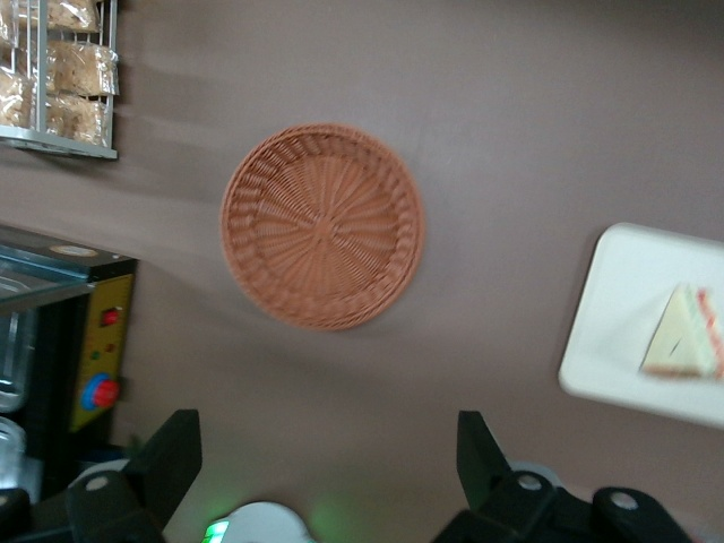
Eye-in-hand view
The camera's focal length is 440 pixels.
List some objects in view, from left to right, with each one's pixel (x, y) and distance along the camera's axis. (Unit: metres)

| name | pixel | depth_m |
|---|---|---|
| gray metal wire rack | [37, 137] | 0.527 |
| black yellow machine | [65, 306] | 0.582 |
| plastic wrapped bread | [80, 119] | 0.623 |
| plastic wrapped bread | [83, 69] | 0.616 |
| round brown wicker basket | [322, 225] | 0.667 |
| white rectangular plate | [634, 273] | 0.660 |

